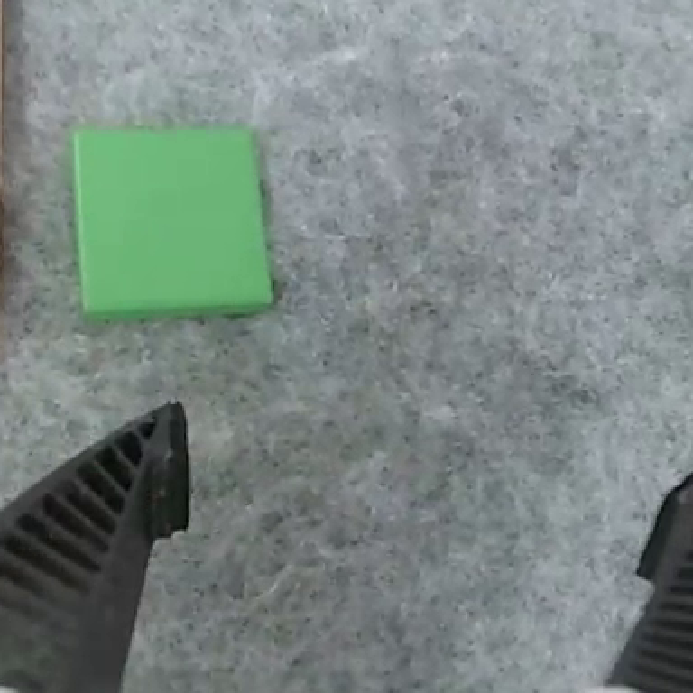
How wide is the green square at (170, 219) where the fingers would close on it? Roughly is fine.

4 cm

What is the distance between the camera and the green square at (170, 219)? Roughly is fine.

16 cm

